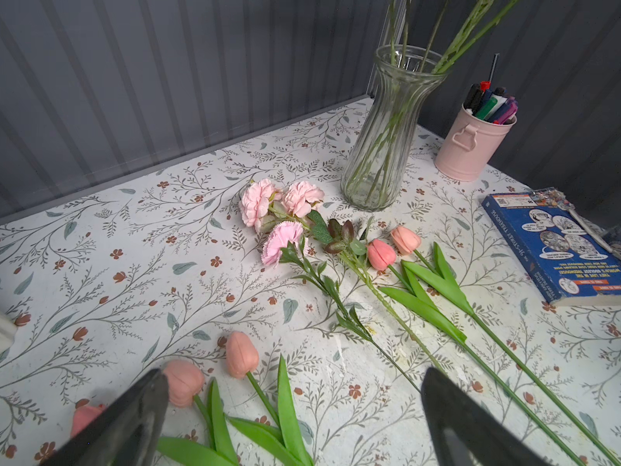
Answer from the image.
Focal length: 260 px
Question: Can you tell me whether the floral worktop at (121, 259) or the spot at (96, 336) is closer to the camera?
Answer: The spot at (96, 336).

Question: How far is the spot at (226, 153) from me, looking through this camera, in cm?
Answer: 52.7 cm.

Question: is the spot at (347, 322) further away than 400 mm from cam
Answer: No.

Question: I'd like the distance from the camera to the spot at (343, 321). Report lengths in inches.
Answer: 12.0 in.

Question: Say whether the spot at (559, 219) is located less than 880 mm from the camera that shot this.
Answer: Yes.

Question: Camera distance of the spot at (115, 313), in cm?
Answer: 30.3 cm.

